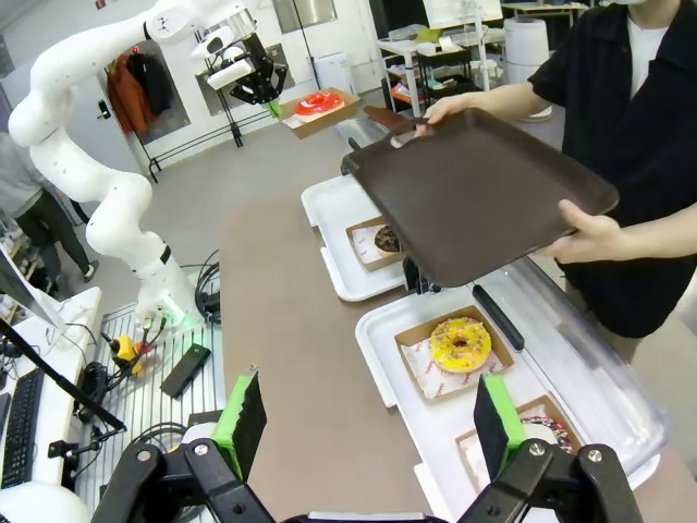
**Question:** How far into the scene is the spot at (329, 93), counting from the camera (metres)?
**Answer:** ~0.721 m.

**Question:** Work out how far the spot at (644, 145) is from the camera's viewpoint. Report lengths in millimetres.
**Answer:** ~395 mm.

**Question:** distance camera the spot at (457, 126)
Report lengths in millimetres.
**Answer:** ~659 mm.

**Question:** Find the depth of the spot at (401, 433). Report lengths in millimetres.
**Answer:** ~525 mm.

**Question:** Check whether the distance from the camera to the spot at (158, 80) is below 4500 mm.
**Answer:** Yes.

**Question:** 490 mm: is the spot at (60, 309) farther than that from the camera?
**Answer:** Yes.

